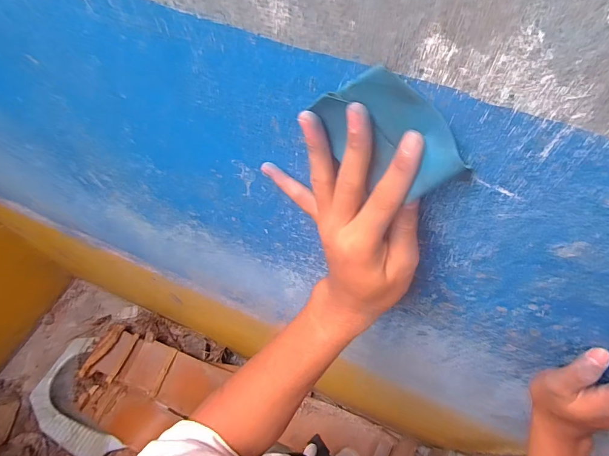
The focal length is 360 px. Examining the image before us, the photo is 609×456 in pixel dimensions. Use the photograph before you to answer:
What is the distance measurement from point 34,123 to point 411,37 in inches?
18.08

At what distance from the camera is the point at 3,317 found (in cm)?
132.5

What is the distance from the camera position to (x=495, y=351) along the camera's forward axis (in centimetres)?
39.7

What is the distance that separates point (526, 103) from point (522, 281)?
165mm

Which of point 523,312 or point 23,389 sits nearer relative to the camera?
point 523,312

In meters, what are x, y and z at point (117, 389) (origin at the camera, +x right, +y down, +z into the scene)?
(-0.649, 0.564, 1.330)

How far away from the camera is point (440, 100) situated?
7.18 inches

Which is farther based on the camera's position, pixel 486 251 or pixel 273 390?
pixel 273 390

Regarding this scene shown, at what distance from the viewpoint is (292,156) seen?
278 millimetres

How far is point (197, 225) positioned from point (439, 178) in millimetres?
362

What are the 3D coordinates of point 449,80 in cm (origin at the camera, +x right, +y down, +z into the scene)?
(7.1, -7.2, 17.2)

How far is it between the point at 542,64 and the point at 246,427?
0.355m

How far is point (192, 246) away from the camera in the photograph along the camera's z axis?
568 millimetres

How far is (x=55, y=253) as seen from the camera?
1405 mm

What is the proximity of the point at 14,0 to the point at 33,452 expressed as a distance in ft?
4.692

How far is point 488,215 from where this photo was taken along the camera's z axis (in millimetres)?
233

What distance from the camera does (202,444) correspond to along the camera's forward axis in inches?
13.28

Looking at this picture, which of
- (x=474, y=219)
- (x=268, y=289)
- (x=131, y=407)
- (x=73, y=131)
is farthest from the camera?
(x=131, y=407)

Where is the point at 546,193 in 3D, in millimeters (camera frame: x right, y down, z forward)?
(138, -20, 198)

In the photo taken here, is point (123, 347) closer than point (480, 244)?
No

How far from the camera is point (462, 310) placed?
0.358 m

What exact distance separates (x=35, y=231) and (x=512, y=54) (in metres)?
1.571

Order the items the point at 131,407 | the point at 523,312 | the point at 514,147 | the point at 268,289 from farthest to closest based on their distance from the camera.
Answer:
the point at 131,407 > the point at 268,289 > the point at 523,312 > the point at 514,147
